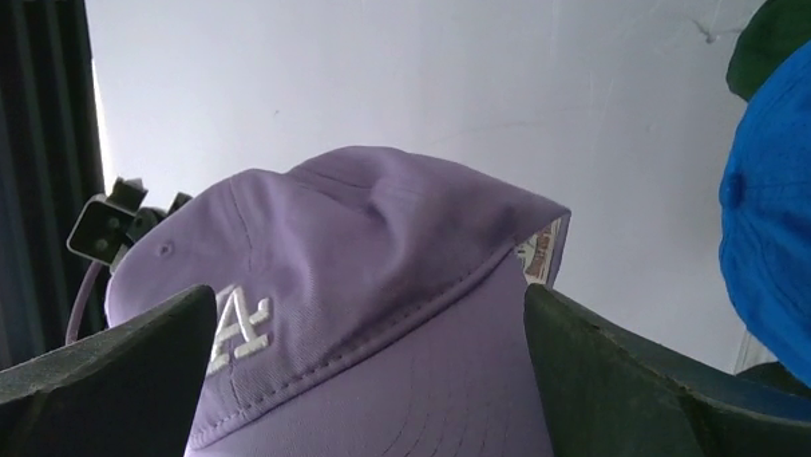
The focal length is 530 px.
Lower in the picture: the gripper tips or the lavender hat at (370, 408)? The lavender hat at (370, 408)
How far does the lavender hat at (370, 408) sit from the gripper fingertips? Roughly 1.2 inches
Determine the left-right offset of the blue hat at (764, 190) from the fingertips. 6.0 inches right
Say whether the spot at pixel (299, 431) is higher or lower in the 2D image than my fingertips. Lower
